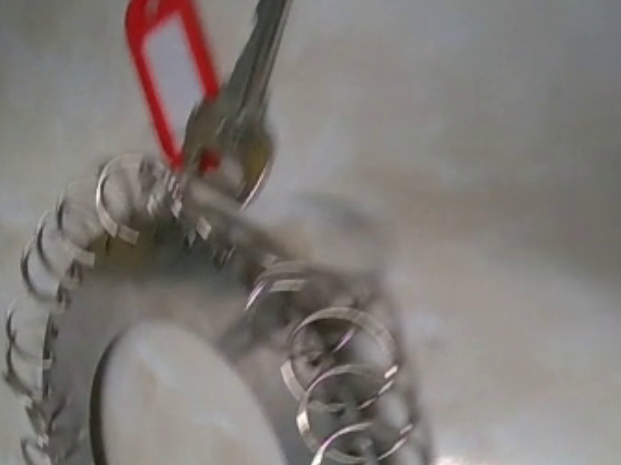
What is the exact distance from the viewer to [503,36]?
12.7 centimetres

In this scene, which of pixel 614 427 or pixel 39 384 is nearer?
pixel 614 427

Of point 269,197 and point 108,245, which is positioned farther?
point 108,245

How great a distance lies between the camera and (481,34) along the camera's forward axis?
130mm

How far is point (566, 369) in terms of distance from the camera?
0.12m

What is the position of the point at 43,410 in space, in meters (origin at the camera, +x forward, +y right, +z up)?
(0.246, -0.089, -0.060)

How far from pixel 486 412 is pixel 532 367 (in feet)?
0.04

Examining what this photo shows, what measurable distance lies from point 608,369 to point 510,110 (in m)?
0.05

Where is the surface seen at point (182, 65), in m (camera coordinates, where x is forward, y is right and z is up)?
(0.185, -0.031, 0.041)

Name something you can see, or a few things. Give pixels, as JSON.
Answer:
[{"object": "keyring", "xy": [188, 462]}]

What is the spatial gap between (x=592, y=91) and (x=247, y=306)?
9.4 cm

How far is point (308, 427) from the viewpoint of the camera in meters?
0.17

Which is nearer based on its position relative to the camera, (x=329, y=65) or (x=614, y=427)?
(x=614, y=427)

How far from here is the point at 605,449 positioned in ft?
0.39

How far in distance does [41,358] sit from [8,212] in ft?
0.17

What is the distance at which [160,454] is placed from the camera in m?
0.21

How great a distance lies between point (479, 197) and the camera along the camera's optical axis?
0.13 m

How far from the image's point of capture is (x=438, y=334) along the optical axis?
141 mm
